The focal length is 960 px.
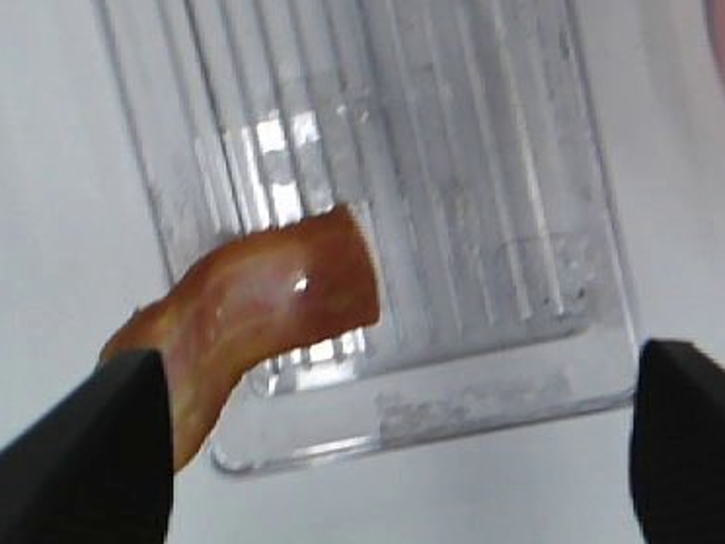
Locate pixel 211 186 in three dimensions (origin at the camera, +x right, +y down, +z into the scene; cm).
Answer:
(-5.1, -2.9, 32.3)

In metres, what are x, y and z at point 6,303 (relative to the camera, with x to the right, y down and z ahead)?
(-0.119, 0.010, 0.333)

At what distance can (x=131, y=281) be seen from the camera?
331mm

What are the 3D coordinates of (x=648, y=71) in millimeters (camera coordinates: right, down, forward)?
(95, -66, 311)

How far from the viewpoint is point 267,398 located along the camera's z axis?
1.108 ft

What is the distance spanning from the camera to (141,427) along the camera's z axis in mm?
110

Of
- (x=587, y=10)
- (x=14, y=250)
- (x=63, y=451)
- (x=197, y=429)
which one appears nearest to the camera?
(x=63, y=451)

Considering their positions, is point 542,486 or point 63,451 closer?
point 63,451

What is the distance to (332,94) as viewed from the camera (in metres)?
0.32

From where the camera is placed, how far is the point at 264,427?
34.0 centimetres

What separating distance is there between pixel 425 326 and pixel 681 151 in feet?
0.34

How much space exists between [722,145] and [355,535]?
183 millimetres

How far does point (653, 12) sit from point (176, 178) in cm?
16.8

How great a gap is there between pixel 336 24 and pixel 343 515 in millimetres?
168

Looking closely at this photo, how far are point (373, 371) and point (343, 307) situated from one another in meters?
0.03

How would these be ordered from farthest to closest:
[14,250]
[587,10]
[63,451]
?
[14,250] → [587,10] → [63,451]

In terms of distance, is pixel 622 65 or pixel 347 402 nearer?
pixel 622 65

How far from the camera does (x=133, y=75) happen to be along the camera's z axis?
31.6 centimetres

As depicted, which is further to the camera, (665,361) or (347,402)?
(347,402)

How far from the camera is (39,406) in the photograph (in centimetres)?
34.0

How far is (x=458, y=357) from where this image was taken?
33.3 centimetres

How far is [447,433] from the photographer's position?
29.4 centimetres

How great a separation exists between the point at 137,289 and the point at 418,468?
11.4 centimetres
